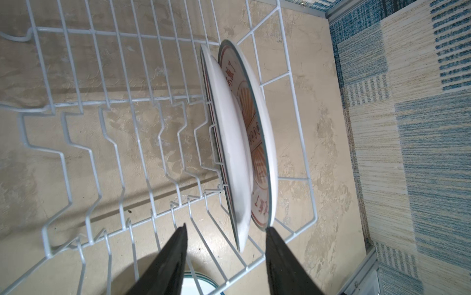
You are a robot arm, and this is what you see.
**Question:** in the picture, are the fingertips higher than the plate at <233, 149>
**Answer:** no

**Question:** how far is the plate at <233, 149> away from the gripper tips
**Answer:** 48 millimetres

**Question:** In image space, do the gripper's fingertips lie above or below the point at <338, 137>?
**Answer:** below

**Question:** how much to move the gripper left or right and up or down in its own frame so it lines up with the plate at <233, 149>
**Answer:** 5 millimetres to the right / 38 millimetres up

